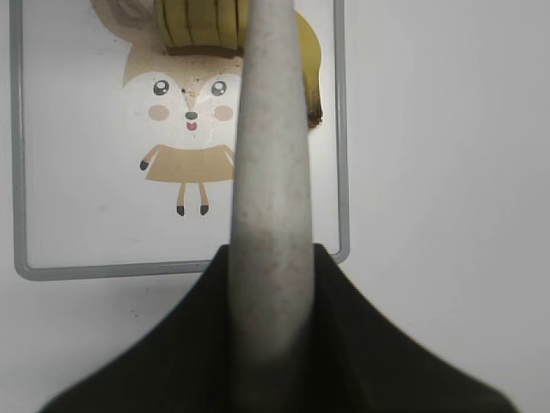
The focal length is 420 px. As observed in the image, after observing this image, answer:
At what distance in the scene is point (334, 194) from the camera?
11.90 inches

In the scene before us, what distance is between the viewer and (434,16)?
315mm

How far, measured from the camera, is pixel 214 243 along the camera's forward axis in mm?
292

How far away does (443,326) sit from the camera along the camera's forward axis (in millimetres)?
315

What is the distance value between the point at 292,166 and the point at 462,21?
0.29 meters

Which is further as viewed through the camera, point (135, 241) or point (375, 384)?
point (135, 241)

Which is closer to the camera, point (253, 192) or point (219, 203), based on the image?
point (253, 192)

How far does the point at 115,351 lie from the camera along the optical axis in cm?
29.0

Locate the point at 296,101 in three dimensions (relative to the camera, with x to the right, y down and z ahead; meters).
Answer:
(0.005, -0.021, 0.100)

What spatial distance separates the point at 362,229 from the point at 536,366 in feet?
0.56

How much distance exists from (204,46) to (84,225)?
14.6 centimetres

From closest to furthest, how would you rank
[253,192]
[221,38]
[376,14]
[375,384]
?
[375,384], [253,192], [221,38], [376,14]

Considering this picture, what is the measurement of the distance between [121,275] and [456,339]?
246 millimetres

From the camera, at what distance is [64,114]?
28.3 cm

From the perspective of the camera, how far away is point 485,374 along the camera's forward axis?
0.32 meters

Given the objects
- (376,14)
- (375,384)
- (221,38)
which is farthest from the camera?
(376,14)

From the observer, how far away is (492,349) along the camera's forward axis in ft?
1.05

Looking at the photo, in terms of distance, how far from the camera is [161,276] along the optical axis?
294 mm

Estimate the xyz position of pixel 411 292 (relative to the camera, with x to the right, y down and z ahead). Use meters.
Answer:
(0.099, 0.075, 0.313)

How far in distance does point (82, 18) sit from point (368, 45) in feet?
0.65

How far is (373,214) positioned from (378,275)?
4.5cm

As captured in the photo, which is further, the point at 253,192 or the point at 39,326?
the point at 39,326

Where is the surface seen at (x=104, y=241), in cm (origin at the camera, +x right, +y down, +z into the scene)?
(-11.5, 3.4, 28.4)
